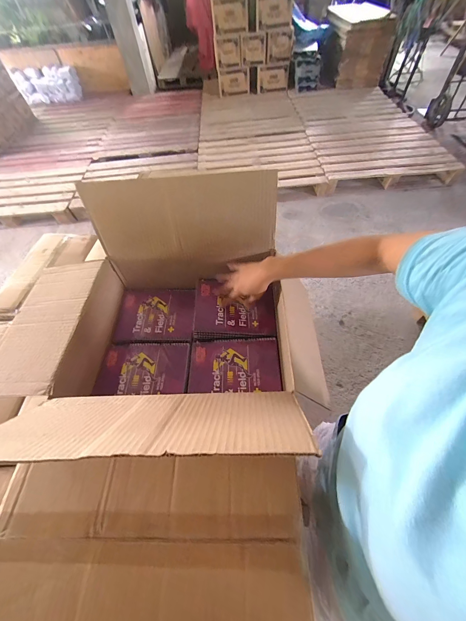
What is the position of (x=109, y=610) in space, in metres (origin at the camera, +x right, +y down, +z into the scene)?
(-0.142, 0.347, 0.288)

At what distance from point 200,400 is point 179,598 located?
0.722 feet

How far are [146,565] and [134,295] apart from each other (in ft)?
1.948

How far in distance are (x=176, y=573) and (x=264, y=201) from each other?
63.8 centimetres

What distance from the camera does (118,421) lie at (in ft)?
1.094

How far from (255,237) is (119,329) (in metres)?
0.449

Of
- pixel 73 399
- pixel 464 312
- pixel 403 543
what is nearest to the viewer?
pixel 403 543

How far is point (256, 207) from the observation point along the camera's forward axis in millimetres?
569

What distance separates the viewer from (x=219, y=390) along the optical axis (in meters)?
0.548

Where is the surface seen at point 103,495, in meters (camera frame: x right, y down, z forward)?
(-0.184, 0.264, 0.356)

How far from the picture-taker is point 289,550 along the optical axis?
307 millimetres

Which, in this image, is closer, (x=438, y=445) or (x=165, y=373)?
(x=438, y=445)

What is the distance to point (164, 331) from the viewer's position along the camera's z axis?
65.8 centimetres

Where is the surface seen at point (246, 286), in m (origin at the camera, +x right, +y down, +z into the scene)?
(0.030, -0.054, 0.568)

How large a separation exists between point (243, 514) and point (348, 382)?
153.0 cm

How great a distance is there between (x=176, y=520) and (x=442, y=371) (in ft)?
1.191

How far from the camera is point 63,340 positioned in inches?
20.20

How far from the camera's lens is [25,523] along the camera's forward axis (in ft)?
1.144

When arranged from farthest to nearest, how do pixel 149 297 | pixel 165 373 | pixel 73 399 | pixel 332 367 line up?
pixel 332 367
pixel 149 297
pixel 165 373
pixel 73 399

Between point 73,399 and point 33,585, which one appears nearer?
point 33,585

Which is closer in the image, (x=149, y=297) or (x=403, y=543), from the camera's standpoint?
(x=403, y=543)

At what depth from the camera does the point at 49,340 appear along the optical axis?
1.710 feet

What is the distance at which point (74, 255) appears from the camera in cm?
115.1
